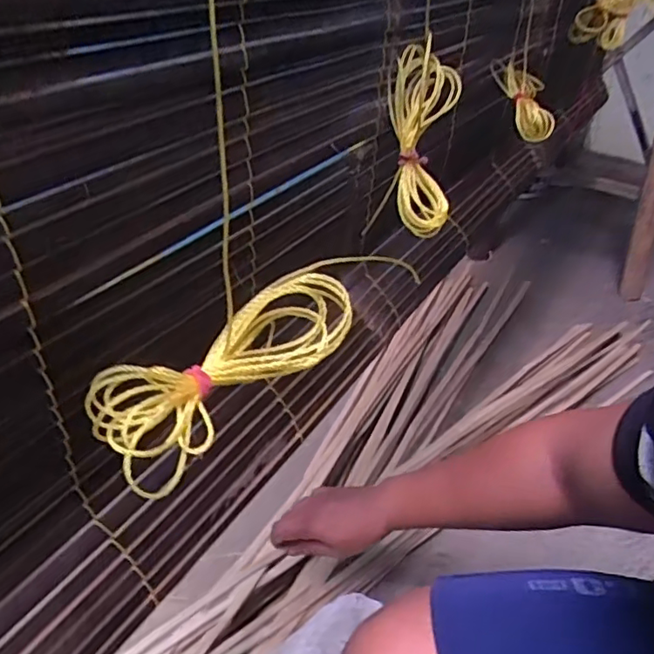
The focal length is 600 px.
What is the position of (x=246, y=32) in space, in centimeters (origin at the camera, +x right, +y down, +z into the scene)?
(-4.1, -15.1, 30.7)

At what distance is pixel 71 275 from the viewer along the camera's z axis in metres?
0.26

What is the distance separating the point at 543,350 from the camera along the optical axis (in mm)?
1528

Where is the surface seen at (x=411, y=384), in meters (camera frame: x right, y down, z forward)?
(0.185, 0.126, 1.314)

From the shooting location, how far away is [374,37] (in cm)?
44.2

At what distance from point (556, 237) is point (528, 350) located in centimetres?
60.8

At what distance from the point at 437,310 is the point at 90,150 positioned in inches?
54.18

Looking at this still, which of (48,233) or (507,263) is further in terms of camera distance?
(507,263)

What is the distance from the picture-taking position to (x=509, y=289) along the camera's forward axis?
157.2 centimetres

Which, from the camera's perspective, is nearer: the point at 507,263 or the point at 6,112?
the point at 6,112

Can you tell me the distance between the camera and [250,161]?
1.148 feet

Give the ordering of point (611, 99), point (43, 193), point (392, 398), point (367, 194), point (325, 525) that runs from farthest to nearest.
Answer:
point (611, 99) → point (392, 398) → point (325, 525) → point (367, 194) → point (43, 193)

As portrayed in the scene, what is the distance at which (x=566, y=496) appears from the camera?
1.623 ft

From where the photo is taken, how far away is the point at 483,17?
66.7 centimetres

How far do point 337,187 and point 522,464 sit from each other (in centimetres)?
28.6

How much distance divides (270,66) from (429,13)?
0.28 m

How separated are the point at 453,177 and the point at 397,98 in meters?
0.66

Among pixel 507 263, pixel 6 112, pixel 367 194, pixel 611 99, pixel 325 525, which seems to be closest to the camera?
pixel 6 112

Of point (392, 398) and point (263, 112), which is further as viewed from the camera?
point (392, 398)

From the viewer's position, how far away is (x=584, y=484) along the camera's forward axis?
1.577 ft

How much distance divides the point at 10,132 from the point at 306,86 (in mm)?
212

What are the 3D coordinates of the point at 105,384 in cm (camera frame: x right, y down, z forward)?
(-6.8, 1.8, 18.4)

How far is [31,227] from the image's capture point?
0.23 meters
